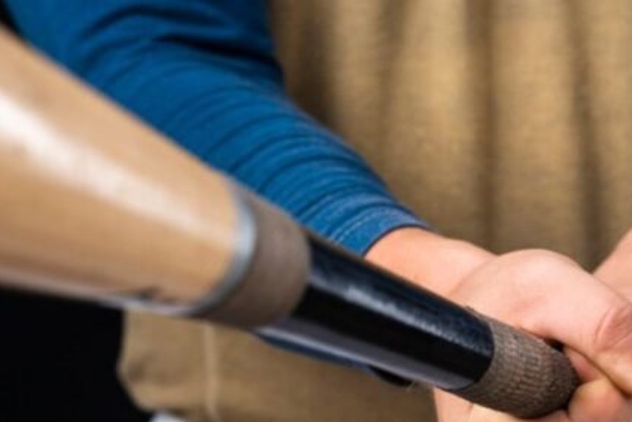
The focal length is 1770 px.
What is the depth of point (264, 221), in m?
0.536
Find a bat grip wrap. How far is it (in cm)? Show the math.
Position in the image: (522, 375)
Edge pixels: (489, 366), (574, 389)
Size in the image = √((574 − 489)² + (389 − 366)²) = 88 px
True size ≈ 3.3 cm
Distance from the camera = focal length × true size / size in the image = 1770 × 3.3 / 88 = 66.4 cm
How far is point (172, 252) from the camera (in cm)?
51.0
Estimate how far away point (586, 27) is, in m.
0.881
